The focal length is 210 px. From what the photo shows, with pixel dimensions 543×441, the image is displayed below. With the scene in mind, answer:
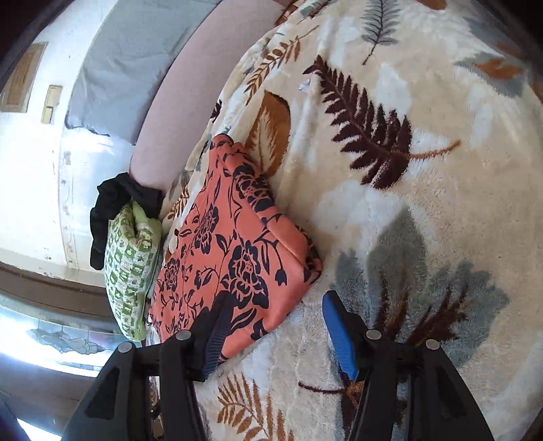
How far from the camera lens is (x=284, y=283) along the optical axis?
0.482 feet

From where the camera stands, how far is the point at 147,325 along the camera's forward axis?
61.0 cm

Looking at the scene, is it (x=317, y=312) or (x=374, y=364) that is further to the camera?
(x=317, y=312)

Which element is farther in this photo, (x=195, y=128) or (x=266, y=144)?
(x=195, y=128)

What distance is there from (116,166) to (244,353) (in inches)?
34.99

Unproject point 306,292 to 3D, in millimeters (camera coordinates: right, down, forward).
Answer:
(24, 41, 157)

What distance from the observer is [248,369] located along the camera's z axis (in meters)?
0.192

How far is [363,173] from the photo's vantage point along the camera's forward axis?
5.34 inches

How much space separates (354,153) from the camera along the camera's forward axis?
0.476ft

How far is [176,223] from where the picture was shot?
0.495 m

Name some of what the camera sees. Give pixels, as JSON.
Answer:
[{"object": "white wall", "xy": [31, 176]}]

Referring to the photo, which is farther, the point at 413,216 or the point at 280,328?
the point at 280,328

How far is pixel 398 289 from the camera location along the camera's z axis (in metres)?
0.102

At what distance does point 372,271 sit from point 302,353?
8.6cm

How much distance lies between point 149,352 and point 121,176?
685mm

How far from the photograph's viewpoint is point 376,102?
0.131m

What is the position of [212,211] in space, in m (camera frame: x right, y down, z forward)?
(-0.081, -0.036, 0.260)

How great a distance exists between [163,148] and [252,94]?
29.5 cm
